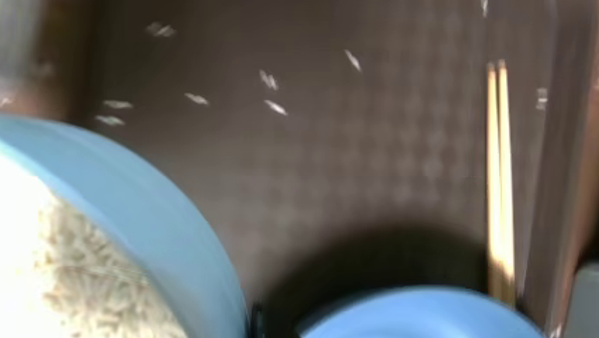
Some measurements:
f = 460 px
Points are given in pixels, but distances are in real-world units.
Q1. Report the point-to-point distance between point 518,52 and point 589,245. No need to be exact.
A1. 13 centimeters

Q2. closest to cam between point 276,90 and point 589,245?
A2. point 276,90

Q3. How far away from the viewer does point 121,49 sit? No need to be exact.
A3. 23 centimeters

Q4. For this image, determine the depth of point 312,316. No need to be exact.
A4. 27 centimeters

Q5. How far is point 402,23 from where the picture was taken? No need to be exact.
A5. 27 centimeters

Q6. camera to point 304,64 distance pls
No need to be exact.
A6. 26 centimeters

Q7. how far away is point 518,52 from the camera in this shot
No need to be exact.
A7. 30 centimeters

